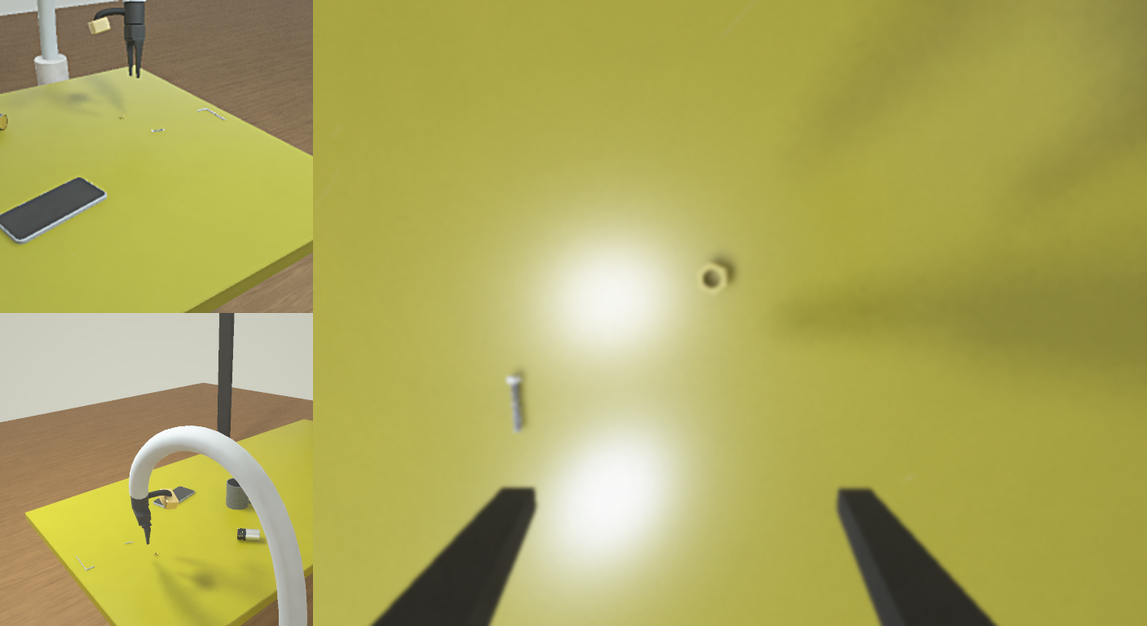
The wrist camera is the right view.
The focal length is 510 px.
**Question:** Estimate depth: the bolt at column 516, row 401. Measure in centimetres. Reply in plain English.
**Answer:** The estimated depth of the bolt at column 516, row 401 from the camera is 20.1cm.

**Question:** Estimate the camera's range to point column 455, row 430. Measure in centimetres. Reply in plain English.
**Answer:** In this image, the depth of point column 455, row 430 is roughly 21.3cm.

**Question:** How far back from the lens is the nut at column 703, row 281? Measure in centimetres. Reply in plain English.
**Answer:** The depth at the nut at column 703, row 281 is 17.6cm.

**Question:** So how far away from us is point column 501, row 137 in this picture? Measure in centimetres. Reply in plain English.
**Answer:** Point column 501, row 137 has a depth from the camera of 18.3cm.

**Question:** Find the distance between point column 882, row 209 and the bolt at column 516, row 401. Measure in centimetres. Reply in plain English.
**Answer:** From point column 882, row 209 to the bolt at column 516, row 401 it is 15.5cm.

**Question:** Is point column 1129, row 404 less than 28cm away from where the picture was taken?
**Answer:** Yes.

